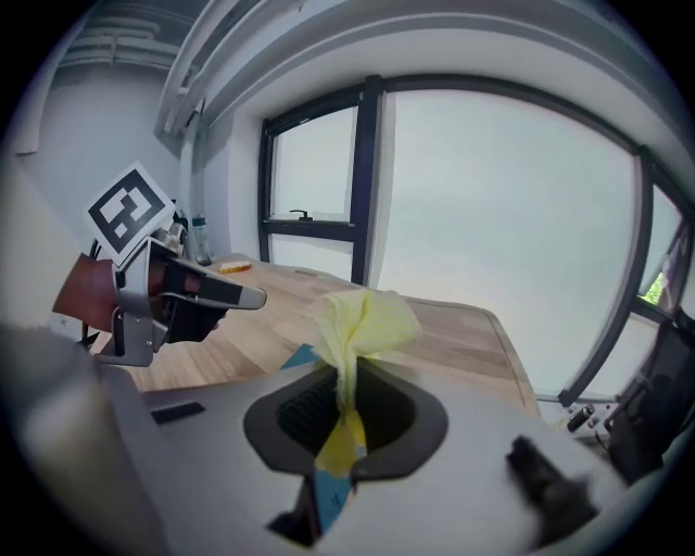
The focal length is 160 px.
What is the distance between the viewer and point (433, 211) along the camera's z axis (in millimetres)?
723

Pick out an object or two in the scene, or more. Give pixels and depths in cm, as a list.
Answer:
- bunched yellow cloth (363, 320): 10.9 cm

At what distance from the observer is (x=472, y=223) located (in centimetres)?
64.5

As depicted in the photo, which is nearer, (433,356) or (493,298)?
(433,356)

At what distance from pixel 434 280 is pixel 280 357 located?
2.658 ft

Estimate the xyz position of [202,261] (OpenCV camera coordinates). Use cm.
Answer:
(-74.9, -8.6, 66.3)

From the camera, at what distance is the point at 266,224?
1.23 m

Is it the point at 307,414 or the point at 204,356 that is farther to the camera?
the point at 204,356

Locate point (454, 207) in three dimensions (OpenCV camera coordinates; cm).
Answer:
(49.6, -33.5, 66.9)

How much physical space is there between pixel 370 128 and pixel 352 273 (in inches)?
30.32

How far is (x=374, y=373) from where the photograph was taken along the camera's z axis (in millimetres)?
80

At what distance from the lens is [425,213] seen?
2.452ft

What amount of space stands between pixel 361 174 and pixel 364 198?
0.12m

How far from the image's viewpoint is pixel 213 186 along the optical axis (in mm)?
1059

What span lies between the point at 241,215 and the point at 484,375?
1532mm

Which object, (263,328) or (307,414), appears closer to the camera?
(307,414)

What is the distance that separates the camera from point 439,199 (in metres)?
0.69

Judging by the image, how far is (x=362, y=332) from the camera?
10.4 cm
